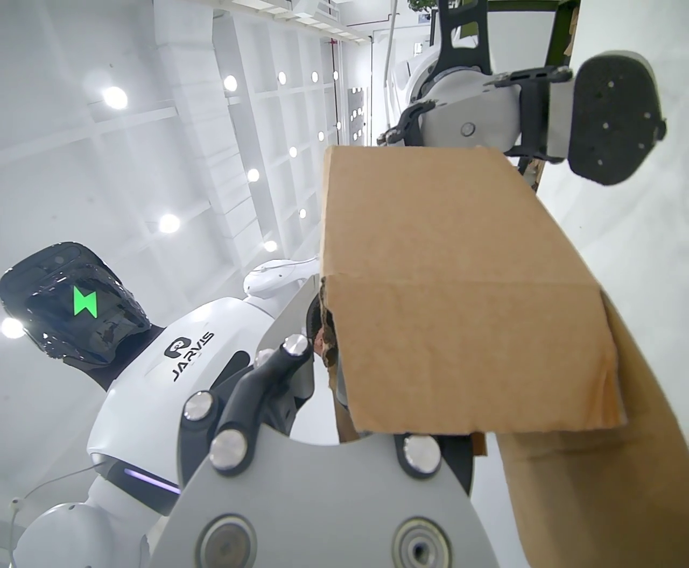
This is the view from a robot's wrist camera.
1. Tell me the distance from the viewpoint to the carton seen at (x=456, y=302). (in m)
0.07 meters
2. From the camera's point of view, is the surface at (x=511, y=203) or the surface at (x=207, y=112) farther away?
The surface at (x=207, y=112)
3. Check whether the distance from the camera to the surface at (x=345, y=196) exceeds 0.06 meters. Return a boolean.
True
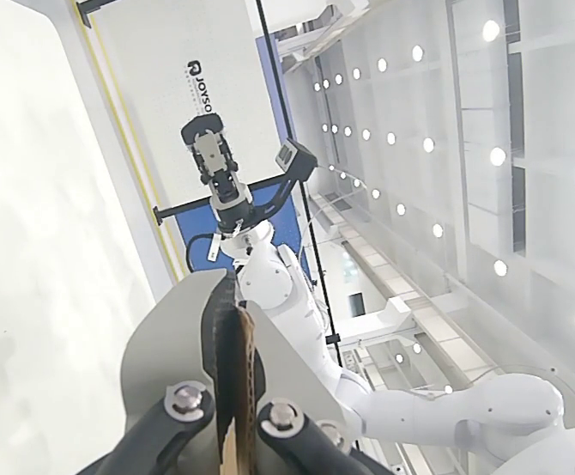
4. Tell me the distance from the viewpoint to the surface at (x=204, y=98). (in m)
3.00 meters
5. From the camera's point of view, is the surface at (x=114, y=47) or the thin cardboard panel seen at (x=236, y=429) farther away?
The surface at (x=114, y=47)
6. Check whether the distance from the camera to the surface at (x=136, y=277) exceeds 0.4 meters. Return a boolean.
True
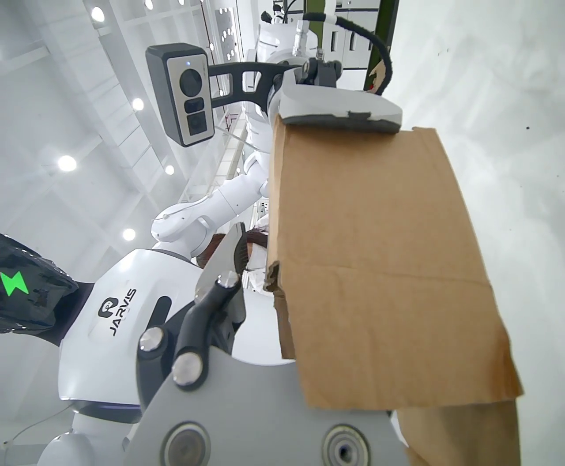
7. Tell me the distance from the viewpoint to the surface at (x=101, y=201). (in m)
3.86 meters
8. From the camera's point of view, is the surface at (x=153, y=24) or the carton seen at (x=374, y=264) farther away?
The surface at (x=153, y=24)
9. Check whether the distance from the camera to the surface at (x=143, y=7) exceeds 9 meters. Return a boolean.
False
